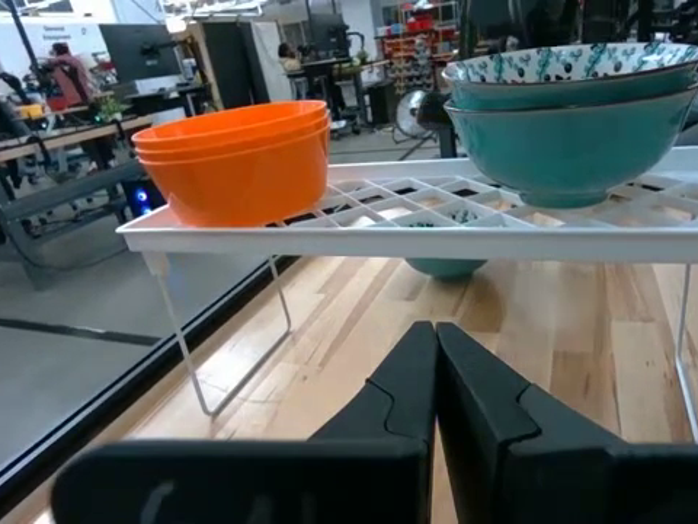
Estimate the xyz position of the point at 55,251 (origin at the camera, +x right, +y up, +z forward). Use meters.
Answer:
(-2.128, 0.079, 3.657)

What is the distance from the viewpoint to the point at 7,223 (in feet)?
9.96

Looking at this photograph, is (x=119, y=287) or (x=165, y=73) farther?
(x=165, y=73)

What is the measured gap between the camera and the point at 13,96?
2.94m

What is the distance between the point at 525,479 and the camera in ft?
0.17

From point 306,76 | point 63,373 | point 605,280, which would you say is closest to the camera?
point 605,280

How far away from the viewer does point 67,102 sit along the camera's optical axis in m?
3.02

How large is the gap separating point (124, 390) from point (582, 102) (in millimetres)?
387

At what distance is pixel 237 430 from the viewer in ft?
1.12

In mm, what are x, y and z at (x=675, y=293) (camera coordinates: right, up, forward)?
(291, -28, 389)

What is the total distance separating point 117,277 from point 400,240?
332.3 cm

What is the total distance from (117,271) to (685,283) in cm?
340.8

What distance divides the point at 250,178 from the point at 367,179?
0.11 metres

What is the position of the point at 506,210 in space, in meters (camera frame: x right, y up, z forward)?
(0.080, 0.026, 0.231)

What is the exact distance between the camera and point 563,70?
0.27 m

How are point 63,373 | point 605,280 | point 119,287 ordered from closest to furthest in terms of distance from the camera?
point 605,280, point 63,373, point 119,287

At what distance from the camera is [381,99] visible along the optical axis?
188.67 inches

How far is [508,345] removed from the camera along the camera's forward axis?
36.9cm

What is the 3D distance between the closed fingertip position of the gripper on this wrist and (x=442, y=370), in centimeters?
2.4

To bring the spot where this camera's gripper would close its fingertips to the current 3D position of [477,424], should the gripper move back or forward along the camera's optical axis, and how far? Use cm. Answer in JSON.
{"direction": "back", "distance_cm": 3.9}

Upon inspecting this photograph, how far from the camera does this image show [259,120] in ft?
1.07

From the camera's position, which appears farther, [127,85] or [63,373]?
[127,85]

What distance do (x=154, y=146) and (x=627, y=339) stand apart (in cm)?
35.3

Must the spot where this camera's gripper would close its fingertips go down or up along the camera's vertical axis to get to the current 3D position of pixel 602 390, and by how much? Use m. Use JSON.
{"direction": "down", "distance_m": 0.068}

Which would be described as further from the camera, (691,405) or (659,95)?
(691,405)

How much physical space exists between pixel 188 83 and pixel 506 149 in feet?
13.01

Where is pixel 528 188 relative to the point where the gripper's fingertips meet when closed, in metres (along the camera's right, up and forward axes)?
(0.065, 0.056, 0.112)
